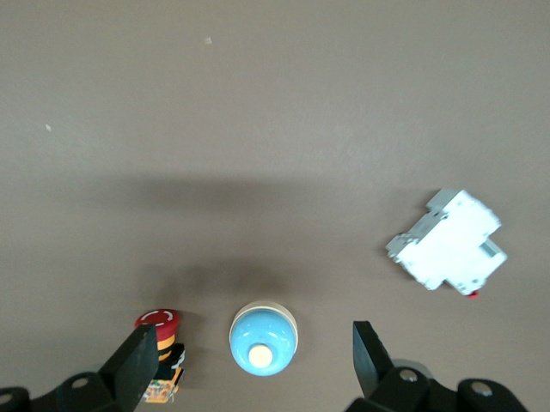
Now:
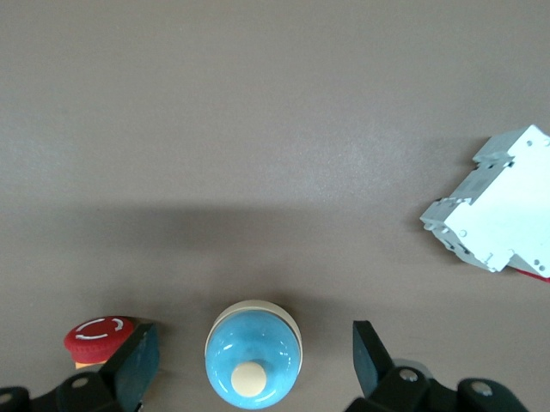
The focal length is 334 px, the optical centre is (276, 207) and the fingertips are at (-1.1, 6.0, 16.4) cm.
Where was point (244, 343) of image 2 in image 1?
[257, 332]
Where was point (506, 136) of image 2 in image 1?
[447, 194]
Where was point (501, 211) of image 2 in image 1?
[437, 249]
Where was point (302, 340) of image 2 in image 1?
[298, 329]
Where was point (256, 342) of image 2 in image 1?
[265, 332]
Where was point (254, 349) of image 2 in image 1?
[264, 336]
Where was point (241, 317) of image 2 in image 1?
[255, 313]
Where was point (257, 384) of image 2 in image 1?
[266, 360]
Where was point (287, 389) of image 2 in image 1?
[286, 363]
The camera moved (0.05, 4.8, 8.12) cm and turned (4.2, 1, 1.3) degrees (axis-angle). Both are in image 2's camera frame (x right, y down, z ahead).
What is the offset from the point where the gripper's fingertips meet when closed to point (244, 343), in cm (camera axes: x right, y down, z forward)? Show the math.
In image 1: (257, 332)
Lens distortion: small
Corrected for the turn = (257, 332) rotated by (-4.2, -1, -1.3) degrees = (254, 361)
Parallax in y = 361 - 343 = 18 px
Pixels from centre = 361 - 207 = 154 px
Depth = (focal length × move down - pixels from centre × move ahead) / parallax = (334 × 4.8 - 154 × 8.12) / 18 = (1603.2 - 1250.48) / 18 = 352.72 / 18 = 19.6 cm
Right of the camera = (x - centre x) × depth / focal length = (244 - 276) × 19.6 / 334 = -1.9 cm
Down from the camera = (y - centre y) × depth / focal length = (343 - 207) × 19.6 / 334 = 8.0 cm
Offset = (right, down, depth) - fingertips = (-1.9, 8.0, 19.6) - (-1.1, 6.0, 16.4) = (-0.8, 2.0, 3.2) cm
Between the fingers? no
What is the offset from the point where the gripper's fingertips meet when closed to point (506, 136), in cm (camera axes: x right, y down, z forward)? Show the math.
In image 1: (447, 194)
Lens distortion: small
Corrected for the turn = (447, 194) rotated by (-4.2, -1, -1.3) degrees = (440, 215)
Parallax in y = 215 - 136 = 79 px
Pixels from centre = 215 - 207 = 8 px
Depth = (focal length × move down - pixels from centre × move ahead) / parallax = (334 × 4.8 - 8 × 8.12) / 79 = (1603.2 - 64.96) / 79 = 1538.24 / 79 = 19.5 cm
Right of the camera ≈ 13.6 cm
Down from the camera ≈ -4.2 cm
Offset = (right, down, depth) - fingertips = (13.6, -4.2, 19.5) - (-1.1, 6.0, 16.4) = (14.7, -10.2, 3.1) cm
Between the fingers? no
